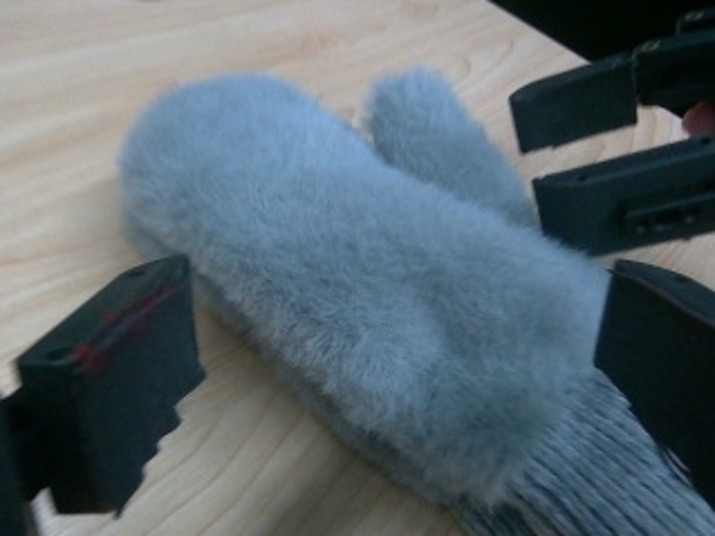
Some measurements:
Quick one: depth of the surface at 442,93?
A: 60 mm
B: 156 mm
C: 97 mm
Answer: B
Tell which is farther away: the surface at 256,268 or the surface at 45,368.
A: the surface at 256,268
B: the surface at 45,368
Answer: A
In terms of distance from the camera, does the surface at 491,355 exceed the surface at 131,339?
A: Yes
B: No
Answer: A
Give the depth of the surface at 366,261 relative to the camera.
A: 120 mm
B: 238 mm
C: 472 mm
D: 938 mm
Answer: A
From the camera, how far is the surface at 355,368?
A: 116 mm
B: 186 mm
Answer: A
